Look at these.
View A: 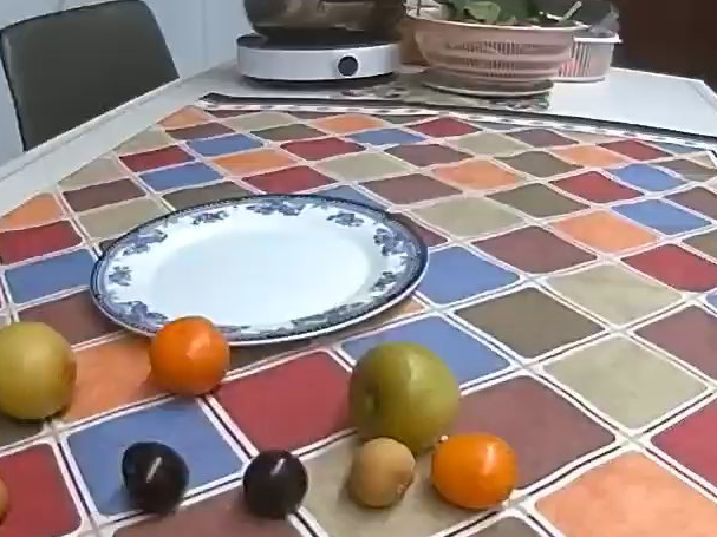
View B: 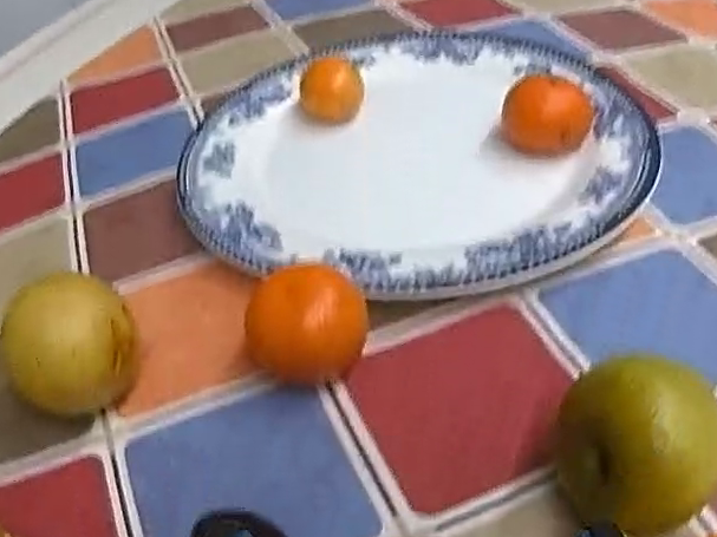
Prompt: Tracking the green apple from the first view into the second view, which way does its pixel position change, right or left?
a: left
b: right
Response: b

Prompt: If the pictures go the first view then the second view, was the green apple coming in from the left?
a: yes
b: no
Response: a

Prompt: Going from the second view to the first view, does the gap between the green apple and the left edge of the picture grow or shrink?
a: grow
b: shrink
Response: b

